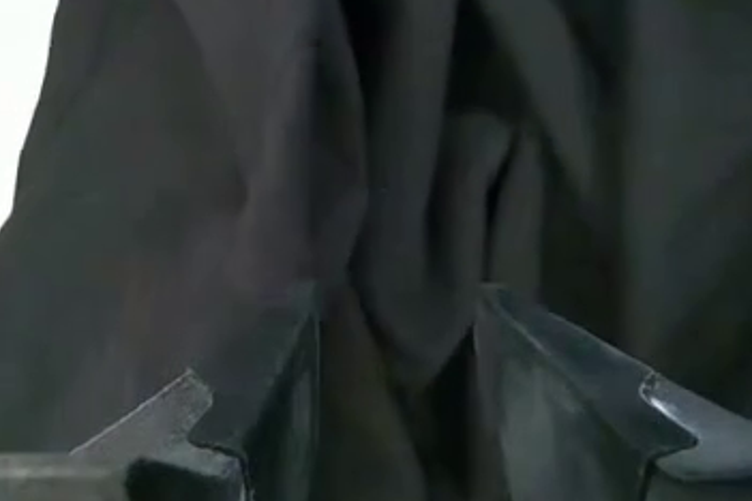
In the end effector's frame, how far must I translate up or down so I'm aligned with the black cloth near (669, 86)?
up: 2.7 cm
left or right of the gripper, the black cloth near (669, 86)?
right
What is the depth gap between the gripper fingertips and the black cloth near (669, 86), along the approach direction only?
approx. 5.5 cm
